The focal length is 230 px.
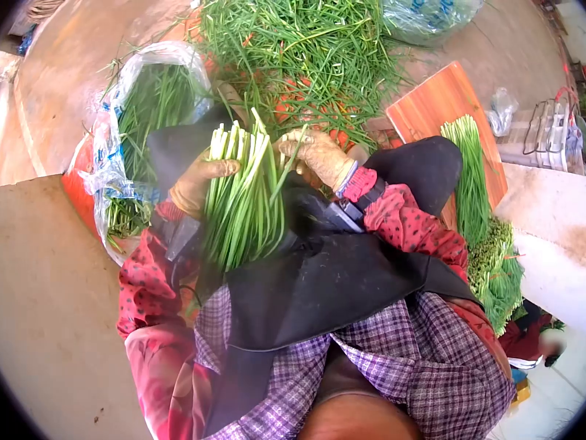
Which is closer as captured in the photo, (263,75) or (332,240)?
(332,240)

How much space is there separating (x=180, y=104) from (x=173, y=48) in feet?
0.535

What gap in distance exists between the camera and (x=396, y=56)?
695 mm

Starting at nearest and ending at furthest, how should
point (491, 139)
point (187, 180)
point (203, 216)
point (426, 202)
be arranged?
point (187, 180) < point (203, 216) < point (426, 202) < point (491, 139)

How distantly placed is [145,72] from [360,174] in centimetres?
62.2

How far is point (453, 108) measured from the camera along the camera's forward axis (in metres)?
0.485

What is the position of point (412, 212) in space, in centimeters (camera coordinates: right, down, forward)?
(18.1, -0.9, 30.8)

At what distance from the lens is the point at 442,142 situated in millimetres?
358

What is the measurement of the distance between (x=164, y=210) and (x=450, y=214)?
0.736 m

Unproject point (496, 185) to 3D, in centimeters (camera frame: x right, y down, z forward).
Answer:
(77.0, -11.8, 58.3)

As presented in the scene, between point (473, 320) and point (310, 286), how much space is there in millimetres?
200

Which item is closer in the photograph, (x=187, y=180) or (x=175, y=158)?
(x=187, y=180)

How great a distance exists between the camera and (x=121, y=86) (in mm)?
367

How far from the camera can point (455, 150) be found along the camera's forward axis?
1.164ft

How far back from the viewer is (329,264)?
0.838 ft

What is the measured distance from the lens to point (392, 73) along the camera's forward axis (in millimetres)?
704

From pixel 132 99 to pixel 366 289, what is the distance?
2.162ft

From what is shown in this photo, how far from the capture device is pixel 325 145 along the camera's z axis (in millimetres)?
312

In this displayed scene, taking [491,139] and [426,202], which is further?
[491,139]

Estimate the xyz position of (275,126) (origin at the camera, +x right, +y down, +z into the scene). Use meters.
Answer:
(-0.063, -0.318, 0.719)

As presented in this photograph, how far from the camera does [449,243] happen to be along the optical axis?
0.285 meters

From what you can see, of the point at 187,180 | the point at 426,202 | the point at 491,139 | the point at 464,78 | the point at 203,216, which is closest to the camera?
the point at 187,180

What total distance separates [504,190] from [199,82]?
1.125 metres
